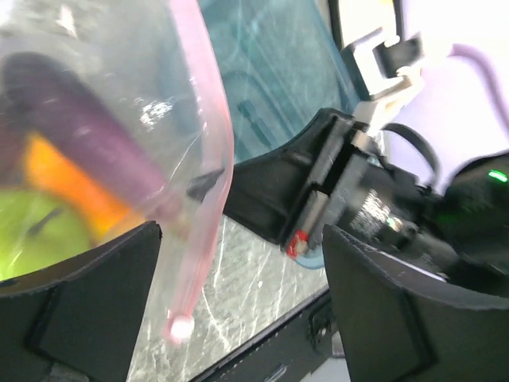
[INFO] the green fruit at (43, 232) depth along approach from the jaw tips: 6.5 cm
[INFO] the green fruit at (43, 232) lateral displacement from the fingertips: left by 18.4 cm
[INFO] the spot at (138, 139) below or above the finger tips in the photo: above
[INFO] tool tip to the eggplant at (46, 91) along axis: 16.0 cm
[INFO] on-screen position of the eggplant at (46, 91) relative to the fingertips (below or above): above
